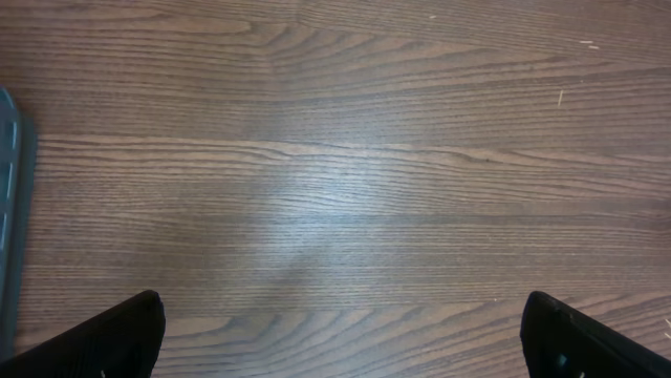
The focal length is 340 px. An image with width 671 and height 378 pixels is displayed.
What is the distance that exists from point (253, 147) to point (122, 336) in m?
0.26

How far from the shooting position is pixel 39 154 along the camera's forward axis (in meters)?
0.29

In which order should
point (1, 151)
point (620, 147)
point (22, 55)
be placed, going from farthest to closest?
point (620, 147) > point (22, 55) > point (1, 151)

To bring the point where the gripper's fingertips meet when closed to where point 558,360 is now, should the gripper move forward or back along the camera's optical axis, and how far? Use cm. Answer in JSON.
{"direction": "back", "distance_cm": 1.7}

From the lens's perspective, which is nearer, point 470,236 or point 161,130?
point 161,130

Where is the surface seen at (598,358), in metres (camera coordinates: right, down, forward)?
(0.050, 0.032, 0.064)

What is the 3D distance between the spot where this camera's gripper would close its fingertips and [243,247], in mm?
237

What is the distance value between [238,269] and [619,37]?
540mm

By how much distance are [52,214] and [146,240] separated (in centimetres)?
7.9

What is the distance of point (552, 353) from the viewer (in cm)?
7.9

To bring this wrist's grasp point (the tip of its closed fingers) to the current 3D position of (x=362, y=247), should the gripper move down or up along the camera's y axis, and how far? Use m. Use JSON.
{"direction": "down", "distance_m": 0.023}

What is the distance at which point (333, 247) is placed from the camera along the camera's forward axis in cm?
33.1

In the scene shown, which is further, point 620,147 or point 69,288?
point 620,147

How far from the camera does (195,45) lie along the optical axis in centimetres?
32.8

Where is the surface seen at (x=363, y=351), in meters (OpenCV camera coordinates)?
(0.025, 0.154, 0.325)

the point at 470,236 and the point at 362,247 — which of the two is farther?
the point at 470,236

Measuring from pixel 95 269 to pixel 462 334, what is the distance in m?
0.35

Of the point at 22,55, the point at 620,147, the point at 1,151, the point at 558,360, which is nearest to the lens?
the point at 558,360

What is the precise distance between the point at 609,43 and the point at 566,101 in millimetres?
109

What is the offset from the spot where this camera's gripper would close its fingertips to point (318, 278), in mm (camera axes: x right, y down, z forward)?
(-17, 51, 230)

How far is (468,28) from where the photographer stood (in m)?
0.39

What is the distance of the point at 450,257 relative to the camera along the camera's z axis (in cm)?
35.3

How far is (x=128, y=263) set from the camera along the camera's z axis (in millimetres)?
295

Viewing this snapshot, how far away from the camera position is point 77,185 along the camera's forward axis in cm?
29.5

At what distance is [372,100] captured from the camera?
0.36 m

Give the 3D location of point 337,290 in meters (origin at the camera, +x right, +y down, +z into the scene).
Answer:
(0.000, 0.096, 0.327)

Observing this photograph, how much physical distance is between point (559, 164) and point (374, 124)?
8.88 inches
